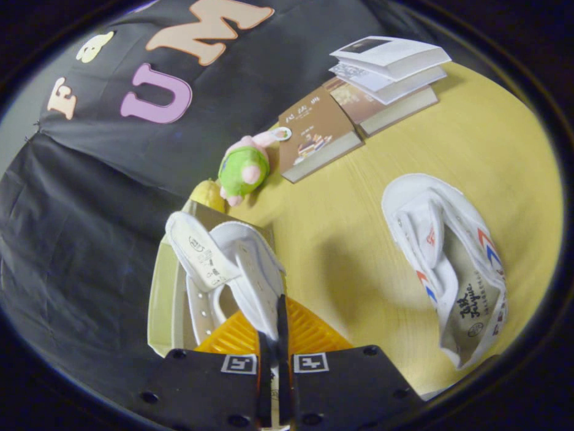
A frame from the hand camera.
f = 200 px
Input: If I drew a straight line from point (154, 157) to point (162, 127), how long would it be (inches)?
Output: Looks like 7.3 inches.
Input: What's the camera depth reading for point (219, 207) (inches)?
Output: 22.2 inches from the camera.
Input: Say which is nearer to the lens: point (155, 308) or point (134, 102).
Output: Point (155, 308) sits closer.
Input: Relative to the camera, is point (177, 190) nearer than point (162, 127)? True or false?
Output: False
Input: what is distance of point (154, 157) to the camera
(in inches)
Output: About 29.4 inches from the camera.
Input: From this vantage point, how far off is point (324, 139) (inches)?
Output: 13.1 inches or so.
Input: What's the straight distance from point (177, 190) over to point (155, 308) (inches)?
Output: approx 32.1 inches
